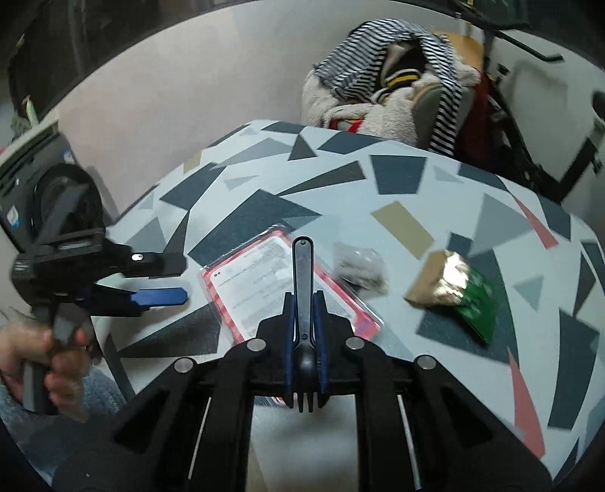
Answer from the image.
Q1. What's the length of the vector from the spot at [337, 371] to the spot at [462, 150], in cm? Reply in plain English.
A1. The estimated distance from the spot at [462, 150] to the spot at [337, 371] is 88.8 cm.

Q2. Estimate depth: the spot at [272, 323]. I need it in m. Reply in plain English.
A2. The camera is separated from the spot at [272, 323] by 0.096 m.

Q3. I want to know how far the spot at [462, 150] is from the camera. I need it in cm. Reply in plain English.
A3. In camera coordinates, the spot at [462, 150] has a depth of 64.6 cm.

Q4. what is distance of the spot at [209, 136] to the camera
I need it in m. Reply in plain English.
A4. The range from the camera to the spot at [209, 136] is 0.976 m.

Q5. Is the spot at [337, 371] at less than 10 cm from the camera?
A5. Yep.

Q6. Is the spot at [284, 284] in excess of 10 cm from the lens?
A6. Yep.

